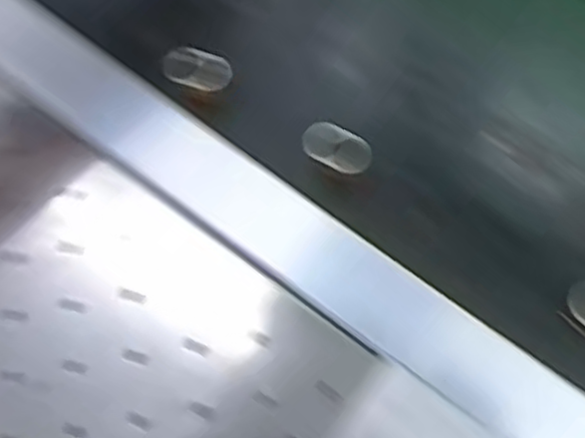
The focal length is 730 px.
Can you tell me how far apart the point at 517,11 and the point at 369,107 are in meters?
0.11

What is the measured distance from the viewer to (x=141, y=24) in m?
0.47

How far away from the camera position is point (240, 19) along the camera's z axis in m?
0.47

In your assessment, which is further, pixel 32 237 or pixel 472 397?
pixel 472 397

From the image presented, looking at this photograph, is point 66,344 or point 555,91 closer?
point 66,344

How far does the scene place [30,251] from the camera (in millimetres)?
373

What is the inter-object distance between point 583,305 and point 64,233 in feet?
0.82

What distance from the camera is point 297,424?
1.050 feet

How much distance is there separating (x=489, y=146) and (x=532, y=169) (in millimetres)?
34

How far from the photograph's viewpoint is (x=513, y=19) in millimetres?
453

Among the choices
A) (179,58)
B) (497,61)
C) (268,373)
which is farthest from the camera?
(497,61)

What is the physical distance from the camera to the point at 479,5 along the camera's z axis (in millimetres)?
450

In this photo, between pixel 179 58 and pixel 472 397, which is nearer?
pixel 179 58

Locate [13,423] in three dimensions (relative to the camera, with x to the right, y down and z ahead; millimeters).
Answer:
(-123, 91, 346)

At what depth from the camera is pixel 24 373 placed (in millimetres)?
353

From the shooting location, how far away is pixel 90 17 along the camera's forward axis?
1.542ft

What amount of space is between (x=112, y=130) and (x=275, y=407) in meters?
0.26

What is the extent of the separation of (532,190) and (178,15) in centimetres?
26.0

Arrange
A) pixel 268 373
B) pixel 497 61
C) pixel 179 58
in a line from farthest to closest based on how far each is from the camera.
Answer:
pixel 497 61 → pixel 179 58 → pixel 268 373

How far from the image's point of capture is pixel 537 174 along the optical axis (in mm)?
481

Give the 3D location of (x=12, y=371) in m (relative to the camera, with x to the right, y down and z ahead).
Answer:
(-0.127, 0.070, 0.355)

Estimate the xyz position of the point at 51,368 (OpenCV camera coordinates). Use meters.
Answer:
(-0.109, 0.068, 0.352)

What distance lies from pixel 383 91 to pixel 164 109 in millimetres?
155
